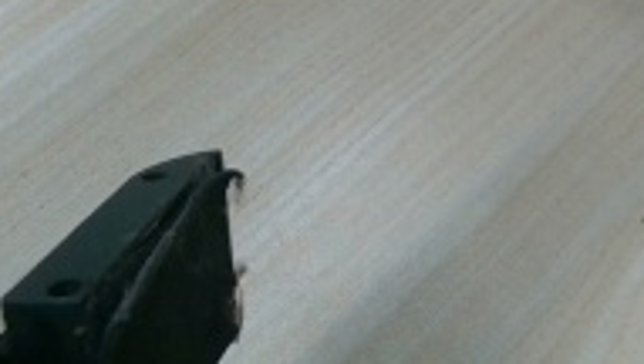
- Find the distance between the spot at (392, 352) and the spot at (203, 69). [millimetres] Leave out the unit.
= 76
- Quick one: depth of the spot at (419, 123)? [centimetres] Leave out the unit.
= 16.3
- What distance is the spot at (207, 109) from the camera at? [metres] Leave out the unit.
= 0.168
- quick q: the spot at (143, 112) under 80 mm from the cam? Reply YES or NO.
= NO
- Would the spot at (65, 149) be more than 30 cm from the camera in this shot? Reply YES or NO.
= NO
